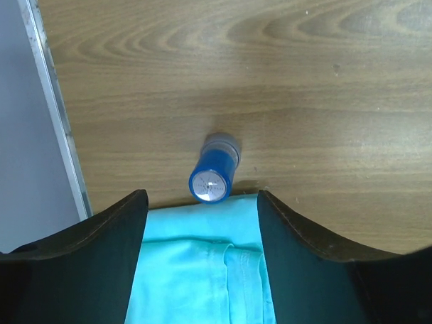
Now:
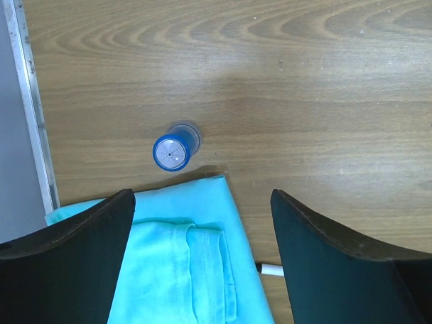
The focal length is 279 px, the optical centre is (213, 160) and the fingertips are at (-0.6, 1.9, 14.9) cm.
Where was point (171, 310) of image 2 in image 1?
[208, 321]
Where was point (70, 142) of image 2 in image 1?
[99, 155]
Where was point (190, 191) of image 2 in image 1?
[228, 210]
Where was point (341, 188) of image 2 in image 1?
[398, 206]
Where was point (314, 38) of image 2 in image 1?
[381, 34]
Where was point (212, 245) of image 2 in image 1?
[251, 266]
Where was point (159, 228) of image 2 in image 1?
[195, 246]
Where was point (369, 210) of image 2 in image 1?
[430, 231]
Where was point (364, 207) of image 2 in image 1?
[424, 227]
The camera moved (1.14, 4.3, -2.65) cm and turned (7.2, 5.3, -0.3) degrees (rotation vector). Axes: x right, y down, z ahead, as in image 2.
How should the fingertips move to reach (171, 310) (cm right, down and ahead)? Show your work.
Same point in image 1: (208, 321)
Lens distortion: small
With the camera's turn undone = (208, 321) rotated by (-7.2, -5.3, 0.3) degrees = (179, 373)
Parallax in y = 373 - 310 = 63 px
Pixels from centre = 373 - 160 = 213 px
Depth = (focal length * move down - pixels from centre * move ahead) / parallax = (279 * 4.3 - 213 * (-2.65)) / 63 = (1199.7 - (-564.45)) / 63 = 1764.15 / 63 = 28.0 cm
Right of the camera = (x - centre x) * depth / focal length = (171 - 213) * 28.0 / 279 = -4.2 cm
Down from the camera = (y - centre y) * depth / focal length = (310 - 160) * 28.0 / 279 = 15.1 cm
Offset = (right, down, depth) - fingertips = (-4.2, 15.1, 28.0) - (-0.6, 1.9, 14.9) = (-3.6, 13.2, 13.1) cm
Between the fingers? no
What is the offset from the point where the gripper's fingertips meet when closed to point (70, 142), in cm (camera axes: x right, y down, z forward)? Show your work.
Same point in image 1: (99, 155)
Lens distortion: small
With the camera's turn undone = (99, 155) rotated by (-7.2, -5.3, 0.3) degrees = (67, 190)
Parallax in y = 190 - 142 = 48 px
Pixels from centre = 190 - 160 = 30 px
Depth = (focal length * move down - pixels from centre * move ahead) / parallax = (279 * 4.3 - 30 * (-2.65)) / 48 = (1199.7 - (-79.5)) / 48 = 1279.2 / 48 = 26.7 cm
Right of the camera = (x - centre x) * depth / focal length = (70 - 213) * 26.7 / 279 = -13.7 cm
Down from the camera = (y - centre y) * depth / focal length = (142 - 160) * 26.7 / 279 = -1.7 cm
Offset = (right, down, depth) - fingertips = (-13.7, -1.7, 26.7) - (-0.6, 1.9, 14.9) = (-13.1, -3.6, 11.8) cm
Between the fingers? no
